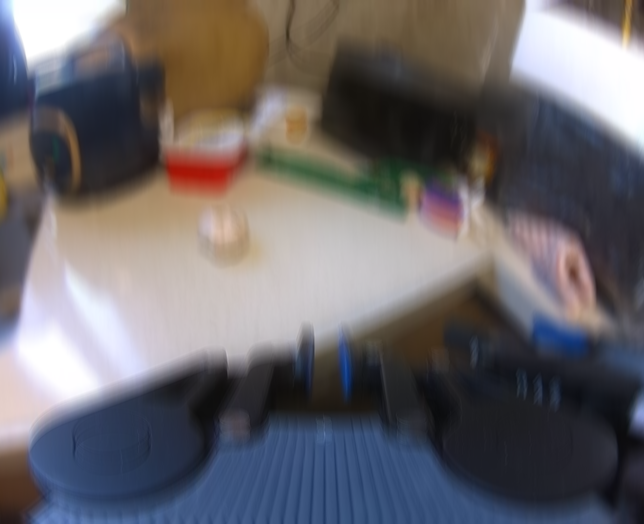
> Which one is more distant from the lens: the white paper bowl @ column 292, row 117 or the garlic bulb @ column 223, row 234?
the white paper bowl
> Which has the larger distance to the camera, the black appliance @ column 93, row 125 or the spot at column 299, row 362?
the black appliance @ column 93, row 125
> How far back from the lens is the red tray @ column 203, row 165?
approximately 359 millimetres
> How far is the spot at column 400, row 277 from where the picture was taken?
approximately 320 millimetres
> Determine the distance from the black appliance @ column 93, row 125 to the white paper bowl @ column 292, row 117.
approximately 381 millimetres
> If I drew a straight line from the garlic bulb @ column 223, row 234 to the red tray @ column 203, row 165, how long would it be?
approximately 145 millimetres
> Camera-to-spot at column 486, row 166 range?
approximately 556 millimetres
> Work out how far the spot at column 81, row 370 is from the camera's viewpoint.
approximately 165 millimetres
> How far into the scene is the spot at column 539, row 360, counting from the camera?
approximately 109 millimetres
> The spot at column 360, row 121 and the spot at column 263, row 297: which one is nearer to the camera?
the spot at column 263, row 297
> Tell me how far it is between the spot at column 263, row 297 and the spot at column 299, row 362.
approximately 164 millimetres
